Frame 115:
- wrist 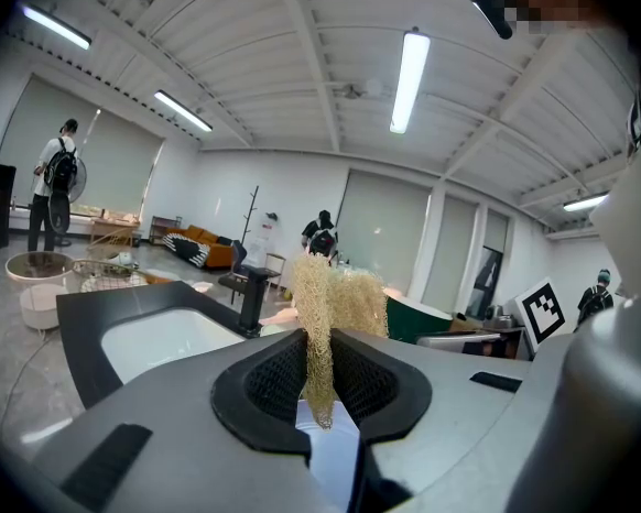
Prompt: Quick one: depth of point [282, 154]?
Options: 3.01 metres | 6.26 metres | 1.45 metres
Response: 3.01 metres

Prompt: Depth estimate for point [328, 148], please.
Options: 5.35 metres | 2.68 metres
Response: 2.68 metres

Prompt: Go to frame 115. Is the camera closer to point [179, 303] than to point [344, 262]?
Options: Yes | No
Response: Yes

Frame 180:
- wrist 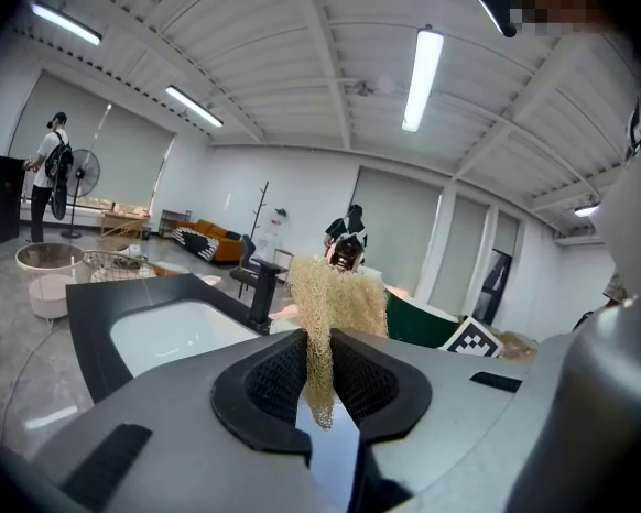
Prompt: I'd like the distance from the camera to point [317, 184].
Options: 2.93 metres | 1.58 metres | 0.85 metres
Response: 2.93 metres

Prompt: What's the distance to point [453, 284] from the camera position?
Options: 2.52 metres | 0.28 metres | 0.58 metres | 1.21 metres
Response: 2.52 metres

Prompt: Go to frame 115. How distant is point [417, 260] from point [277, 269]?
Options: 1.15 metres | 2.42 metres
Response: 2.42 metres

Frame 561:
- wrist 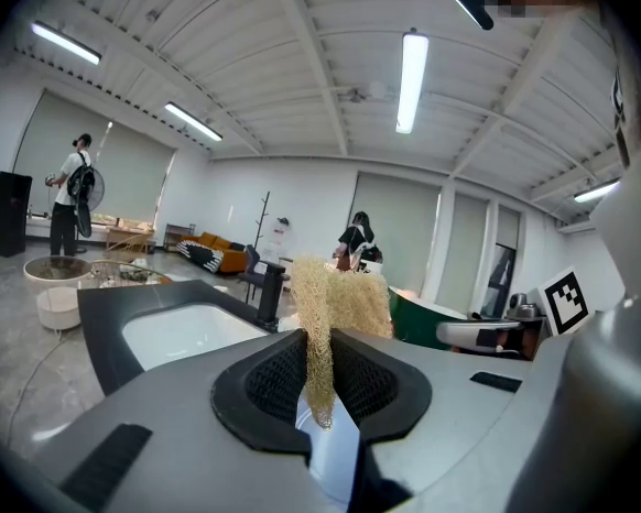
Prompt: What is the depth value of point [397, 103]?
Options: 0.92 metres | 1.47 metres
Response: 1.47 metres

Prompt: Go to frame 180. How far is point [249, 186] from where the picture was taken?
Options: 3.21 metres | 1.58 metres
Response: 3.21 metres

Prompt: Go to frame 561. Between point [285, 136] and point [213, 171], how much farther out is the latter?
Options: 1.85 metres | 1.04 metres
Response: 1.04 metres

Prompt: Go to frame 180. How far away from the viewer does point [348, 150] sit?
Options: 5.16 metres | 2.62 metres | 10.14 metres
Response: 2.62 metres

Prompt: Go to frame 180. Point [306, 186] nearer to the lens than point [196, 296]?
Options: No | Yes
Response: No

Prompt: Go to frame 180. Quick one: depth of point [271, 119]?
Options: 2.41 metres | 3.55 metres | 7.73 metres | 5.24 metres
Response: 2.41 metres

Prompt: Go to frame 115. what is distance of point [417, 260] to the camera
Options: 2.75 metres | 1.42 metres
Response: 2.75 metres

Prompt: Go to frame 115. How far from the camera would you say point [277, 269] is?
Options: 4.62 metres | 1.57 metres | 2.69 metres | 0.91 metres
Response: 2.69 metres

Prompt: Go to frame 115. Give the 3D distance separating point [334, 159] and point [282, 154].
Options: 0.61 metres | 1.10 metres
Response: 1.10 metres

